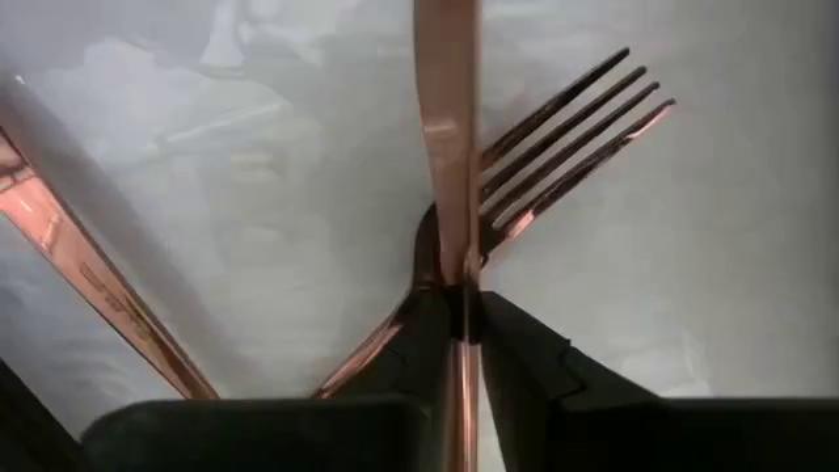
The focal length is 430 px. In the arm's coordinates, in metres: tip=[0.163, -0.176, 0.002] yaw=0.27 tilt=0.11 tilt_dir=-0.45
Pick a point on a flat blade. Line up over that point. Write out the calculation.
Flat blade: pixel (451, 256)
Going straight down, the gripper lands at: (454, 286)
Offset right in the picture ≈ -0.002 m
Offset up in the picture ≈ 0.015 m
Picture right, in the arm's axes = (cos(yaw), sin(yaw)) = (cos(0.27), sin(0.27)) = (0.964, 0.267)
Picture up, in the arm's axes = (-sin(yaw), cos(yaw)) = (-0.267, 0.964)
Move = offset right × picture right + offset up × picture up = -0.002 × (0.964, 0.267) + 0.015 × (-0.267, 0.964) = (-0.006, 0.014) m
Goal = tip + move = (0.163, -0.176) + (-0.006, 0.014) = (0.157, -0.162) m
Distance to move = √((-0.006)² + 0.014²) = 0.015 m
Lined up before the move (within 0.02 m)? 0.015 < 0.02, so yes
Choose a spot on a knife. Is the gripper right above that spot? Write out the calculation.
Knife: pixel (446, 156)
Going straight down, the gripper lands at: (454, 286)
Offset right in the picture ≈ -0.003 m
Offset up in the picture ≈ 0.038 m
Picture right, in the arm's axes = (cos(yaw), sin(yaw)) = (cos(0.27), sin(0.27)) = (0.964, 0.267)
Picture up, in the arm's axes = (-sin(yaw), cos(yaw)) = (-0.267, 0.964)
Move = offset right × picture right + offset up × picture up = -0.003 × (0.964, 0.267) + 0.038 × (-0.267, 0.964) = (-0.013, 0.036) m
Goal = tip + move = (0.163, -0.176) + (-0.013, 0.036) = (0.150, -0.140) m
Distance to move = √((-0.013)² + 0.036²) = 0.038 m
Lined up (within 0.02 m)? 0.038 ≥ 0.02, so no
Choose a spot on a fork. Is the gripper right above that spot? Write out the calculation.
Fork: pixel (564, 131)
Going straight down, the gripper lands at: (454, 286)
Offset right in the picture ≈ 0.028 m
Offset up in the picture ≈ 0.043 m
Picture right, in the arm's axes = (cos(yaw), sin(yaw)) = (cos(0.27), sin(0.27)) = (0.964, 0.267)
Picture up, in the arm's axes = (-sin(yaw), cos(yaw)) = (-0.267, 0.964)
Move = offset right × picture right + offset up × picture up = 0.028 × (0.964, 0.267) + 0.043 × (-0.267, 0.964) = (0.016, 0.049) m
Goal = tip + move = (0.163, -0.176) + (0.016, 0.049) = (0.179, -0.127) m
Distance to move = √(0.016² + 0.049²) = 0.052 m
Lined up (within 0.02 m)? 0.052 ≥ 0.02, so no
